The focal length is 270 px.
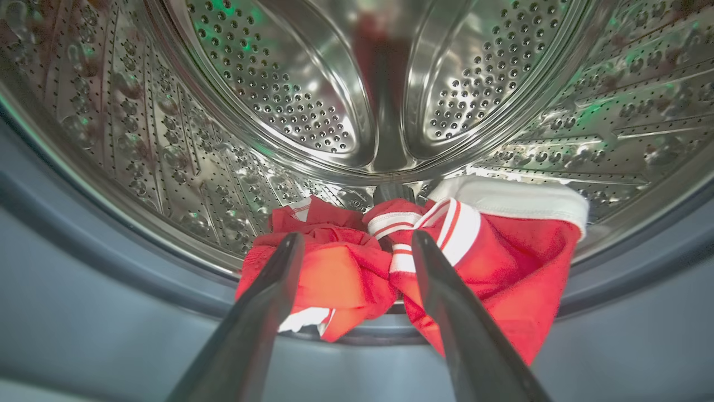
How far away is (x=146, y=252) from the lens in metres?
0.174

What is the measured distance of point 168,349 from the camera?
143 mm

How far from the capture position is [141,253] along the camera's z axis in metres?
0.170

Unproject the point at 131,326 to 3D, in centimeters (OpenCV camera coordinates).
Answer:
(-11.8, 5.7, 13.8)

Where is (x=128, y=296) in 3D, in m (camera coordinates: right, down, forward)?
(-0.126, 0.044, 0.146)

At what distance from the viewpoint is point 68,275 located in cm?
12.8

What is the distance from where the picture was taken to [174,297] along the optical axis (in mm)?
165

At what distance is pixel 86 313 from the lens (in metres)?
0.127

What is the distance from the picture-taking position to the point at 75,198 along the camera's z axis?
0.151 meters

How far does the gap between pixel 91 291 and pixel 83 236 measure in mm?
33

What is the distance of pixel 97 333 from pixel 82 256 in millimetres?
43

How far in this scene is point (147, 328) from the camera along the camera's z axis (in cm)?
14.3

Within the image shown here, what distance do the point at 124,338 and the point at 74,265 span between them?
46 millimetres

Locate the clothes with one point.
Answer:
(502, 262)

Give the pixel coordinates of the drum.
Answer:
(279,84)
